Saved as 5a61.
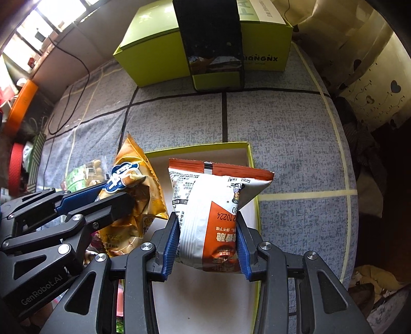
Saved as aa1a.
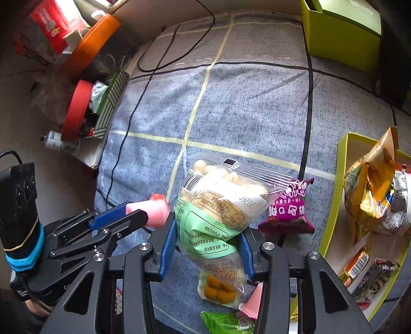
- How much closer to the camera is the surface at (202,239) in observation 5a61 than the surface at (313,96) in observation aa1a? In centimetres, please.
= 6.7
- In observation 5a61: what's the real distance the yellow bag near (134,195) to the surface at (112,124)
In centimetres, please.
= 20.3
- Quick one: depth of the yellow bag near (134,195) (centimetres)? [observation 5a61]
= 11.3
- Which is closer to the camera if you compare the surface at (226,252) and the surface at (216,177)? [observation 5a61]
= surface at (226,252)
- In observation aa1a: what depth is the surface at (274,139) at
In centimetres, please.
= 18.0
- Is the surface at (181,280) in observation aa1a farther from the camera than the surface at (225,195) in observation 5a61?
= Yep.
